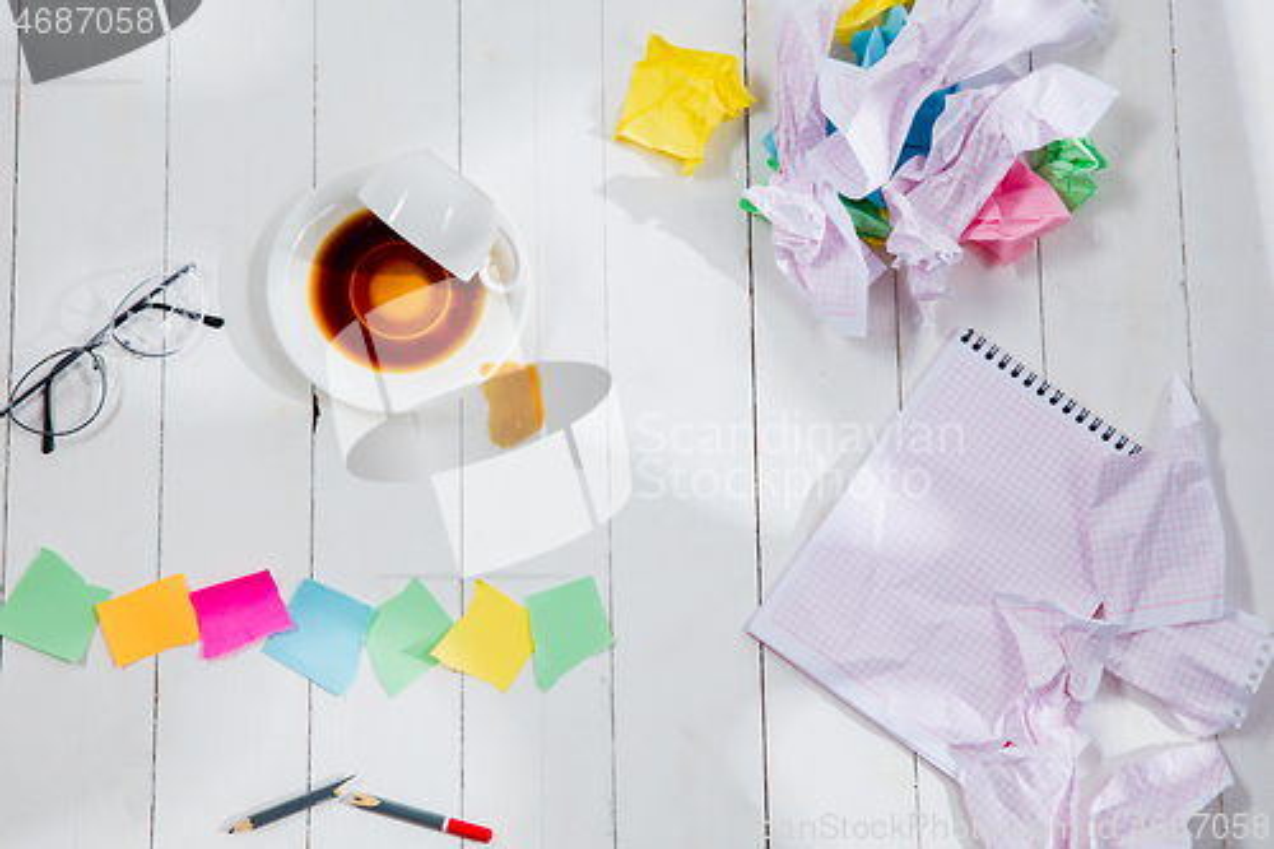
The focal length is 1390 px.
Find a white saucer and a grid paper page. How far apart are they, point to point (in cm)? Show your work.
White saucer: at (347, 370), depth: about 77.0 cm
Grid paper page: at (949, 554), depth: about 79.2 cm
Gap across the image: about 35.4 cm
Depth gap = 79.2 - 77.0 = 2.2 cm
Distance = sqrt(gap across the image^2 + depth gap^2) = sqrt(35.4^2 + 2.2^2) = 35.5 cm
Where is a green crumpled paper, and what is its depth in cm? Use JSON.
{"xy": [857, 215], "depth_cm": 77.4}
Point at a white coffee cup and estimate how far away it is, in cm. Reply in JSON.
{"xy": [444, 217], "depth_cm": 72.1}
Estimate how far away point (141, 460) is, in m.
0.786
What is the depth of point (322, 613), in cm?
78.0
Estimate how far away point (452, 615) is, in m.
0.785
